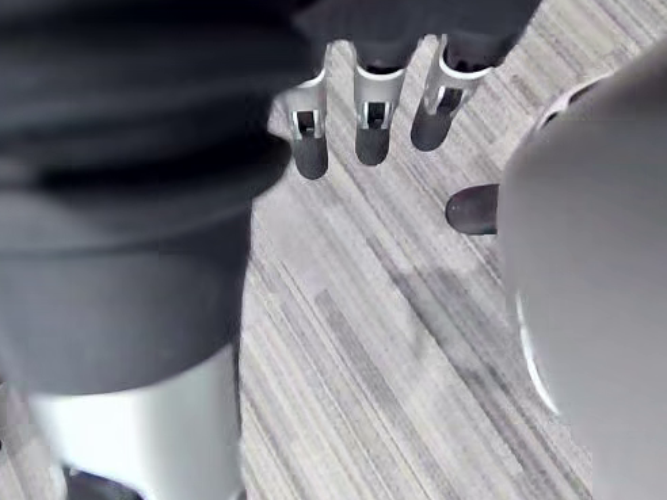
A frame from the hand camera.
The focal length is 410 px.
Q: How far is the surface at (321, 316) from me, looking through this camera (mm)? No need to be exact.
A: 711 mm.
Q: I need to know: is the surface at (141, 428) over 150 mm from the camera? Yes or no?
A: No.
Q: Give me the direct distance from the surface at (308, 385) to the surface at (64, 138). [mm] No need to be exact.
A: 720 mm.
Q: Work out how far the surface at (300, 205) is from the camera's viewpoint. [mm] No need to be exact.
A: 727 mm.
Q: What is the distance between the camera and the surface at (64, 138) (mm)? No need to be exact.
A: 43 mm.
